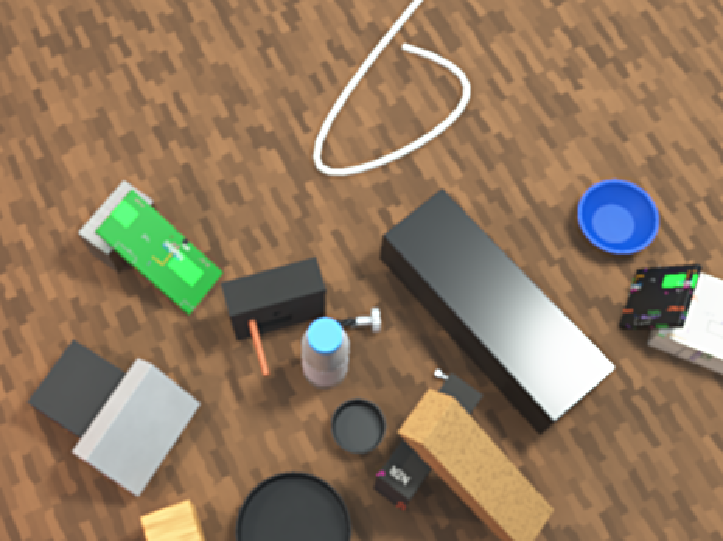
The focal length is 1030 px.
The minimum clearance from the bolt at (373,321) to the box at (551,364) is 39 millimetres.
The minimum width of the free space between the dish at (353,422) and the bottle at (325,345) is 20 millimetres.
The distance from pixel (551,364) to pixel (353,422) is 193 millimetres.
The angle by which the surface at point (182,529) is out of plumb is 90 deg.
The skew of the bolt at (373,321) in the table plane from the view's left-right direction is 5 deg.
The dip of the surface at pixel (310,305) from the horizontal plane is 90 deg.
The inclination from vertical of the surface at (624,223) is 89 deg.
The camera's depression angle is 70 deg.
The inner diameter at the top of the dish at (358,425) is 49 millimetres.
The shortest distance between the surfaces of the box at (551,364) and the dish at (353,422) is 103 millimetres.
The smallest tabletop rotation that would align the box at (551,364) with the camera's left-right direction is 50 deg.
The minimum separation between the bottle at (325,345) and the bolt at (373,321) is 16 millimetres.
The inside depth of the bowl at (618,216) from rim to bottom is 19 millimetres.
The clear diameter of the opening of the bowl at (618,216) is 74 millimetres.
